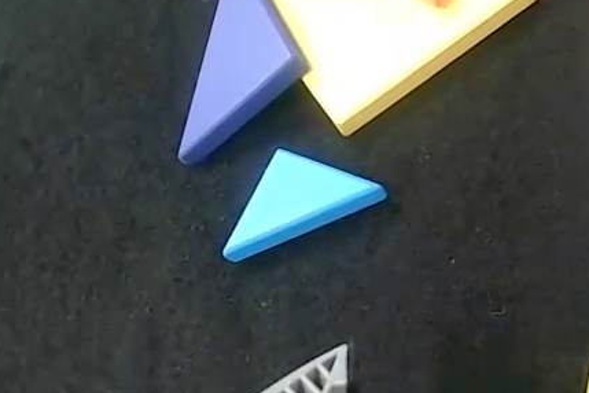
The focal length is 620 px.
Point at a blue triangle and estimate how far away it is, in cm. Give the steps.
Pixel: (297, 202)
Edges: (275, 154), (308, 233)
Size in the image = √((308 - 275)² + (233 - 154)²) = 86 px
Physical size ≈ 2.5 cm
Distance = focal length · physical size / size in the image = 620 · 2.5 / 86 = 18.0 cm
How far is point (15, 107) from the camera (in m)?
0.221
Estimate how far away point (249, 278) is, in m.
0.178
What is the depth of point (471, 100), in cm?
17.6
